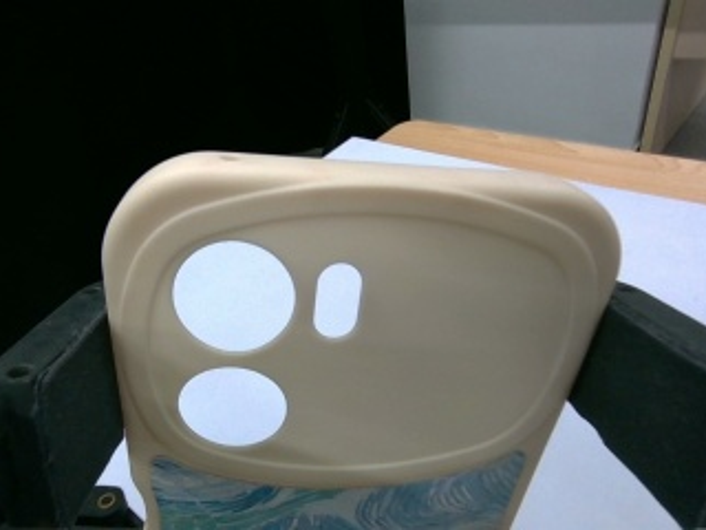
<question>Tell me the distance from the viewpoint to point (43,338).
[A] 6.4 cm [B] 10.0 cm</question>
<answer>A</answer>
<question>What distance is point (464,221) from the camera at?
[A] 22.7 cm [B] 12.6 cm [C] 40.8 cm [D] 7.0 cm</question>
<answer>D</answer>
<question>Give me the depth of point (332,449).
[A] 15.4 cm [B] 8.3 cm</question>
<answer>B</answer>
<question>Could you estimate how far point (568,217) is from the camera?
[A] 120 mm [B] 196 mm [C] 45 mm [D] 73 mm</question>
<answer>D</answer>
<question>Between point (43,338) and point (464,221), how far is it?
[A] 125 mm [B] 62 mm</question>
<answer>B</answer>
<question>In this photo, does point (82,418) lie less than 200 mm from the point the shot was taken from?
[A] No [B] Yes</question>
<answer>B</answer>
